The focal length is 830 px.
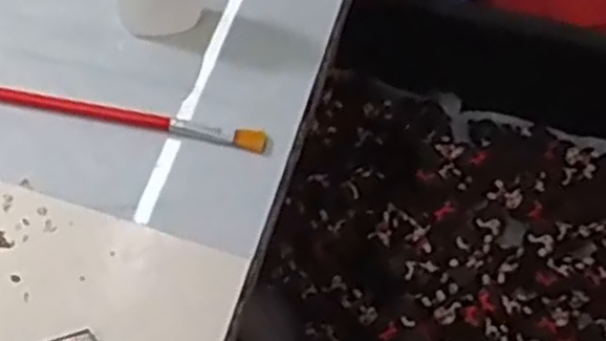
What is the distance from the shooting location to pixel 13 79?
400 mm

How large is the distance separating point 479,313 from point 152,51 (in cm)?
33.5

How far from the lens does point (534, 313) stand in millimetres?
657

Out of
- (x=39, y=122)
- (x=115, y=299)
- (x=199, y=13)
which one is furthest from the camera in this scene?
(x=199, y=13)

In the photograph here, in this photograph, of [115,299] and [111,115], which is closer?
[115,299]

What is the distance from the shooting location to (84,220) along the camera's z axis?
0.36 metres

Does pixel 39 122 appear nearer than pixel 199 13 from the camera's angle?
Yes

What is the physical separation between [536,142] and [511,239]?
10.1 cm

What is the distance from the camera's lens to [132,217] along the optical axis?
1.199 ft

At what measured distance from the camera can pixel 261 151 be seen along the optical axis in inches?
15.34

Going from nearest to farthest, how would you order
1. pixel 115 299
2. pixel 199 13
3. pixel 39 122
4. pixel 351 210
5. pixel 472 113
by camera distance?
pixel 115 299 < pixel 39 122 < pixel 199 13 < pixel 351 210 < pixel 472 113

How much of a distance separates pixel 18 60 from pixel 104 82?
47 mm

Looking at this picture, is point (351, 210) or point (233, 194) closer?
point (233, 194)

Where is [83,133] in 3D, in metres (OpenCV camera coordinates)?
(-0.104, -0.017, 0.384)

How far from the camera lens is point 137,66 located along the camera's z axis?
41.2 centimetres

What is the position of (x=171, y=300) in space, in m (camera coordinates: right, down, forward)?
(-0.056, 0.055, 0.349)

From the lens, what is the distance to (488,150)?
73.7 centimetres

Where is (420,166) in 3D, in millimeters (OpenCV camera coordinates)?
(96, -4, 712)

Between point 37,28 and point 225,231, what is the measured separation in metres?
0.16

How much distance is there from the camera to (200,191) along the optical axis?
1.229 feet

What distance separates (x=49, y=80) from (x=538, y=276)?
41.1 centimetres

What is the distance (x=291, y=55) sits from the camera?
0.42 metres

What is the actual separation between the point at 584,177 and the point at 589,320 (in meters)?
0.13
